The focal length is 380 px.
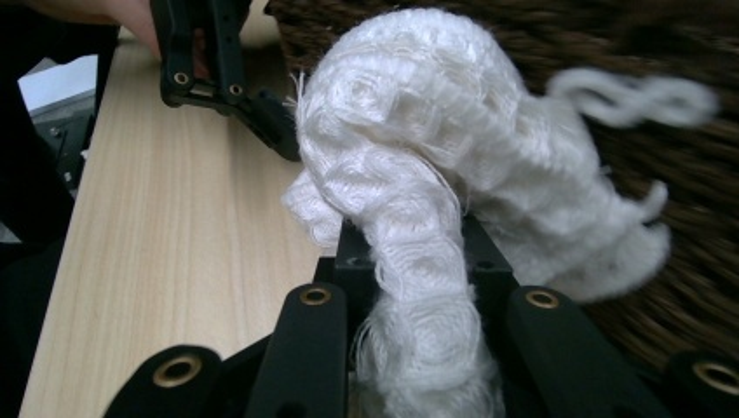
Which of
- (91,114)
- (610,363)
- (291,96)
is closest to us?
(610,363)

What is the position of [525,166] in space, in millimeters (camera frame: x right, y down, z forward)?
(34, -9, 81)

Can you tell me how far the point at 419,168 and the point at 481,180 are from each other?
0.015m

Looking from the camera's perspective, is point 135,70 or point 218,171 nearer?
point 218,171

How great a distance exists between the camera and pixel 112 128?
22.8cm

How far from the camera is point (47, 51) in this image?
10.03 inches

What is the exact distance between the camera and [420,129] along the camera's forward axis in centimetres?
8.0

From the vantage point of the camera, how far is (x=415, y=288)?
0.071 metres

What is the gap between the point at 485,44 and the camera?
0.250 ft

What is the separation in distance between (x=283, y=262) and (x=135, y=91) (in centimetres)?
17.2

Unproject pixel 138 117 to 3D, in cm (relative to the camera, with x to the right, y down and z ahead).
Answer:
(-14.2, -5.7, 23.3)

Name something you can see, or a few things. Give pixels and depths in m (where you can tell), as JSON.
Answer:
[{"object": "cloth", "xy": [436, 190], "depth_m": 0.080}, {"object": "basket wall", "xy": [663, 53]}]

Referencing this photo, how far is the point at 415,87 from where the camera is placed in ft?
0.248

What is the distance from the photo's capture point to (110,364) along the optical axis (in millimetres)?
149

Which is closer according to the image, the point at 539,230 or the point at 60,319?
the point at 539,230

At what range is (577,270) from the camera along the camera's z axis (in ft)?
0.299

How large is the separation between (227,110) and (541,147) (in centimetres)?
14.4

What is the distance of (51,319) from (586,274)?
20.3 centimetres
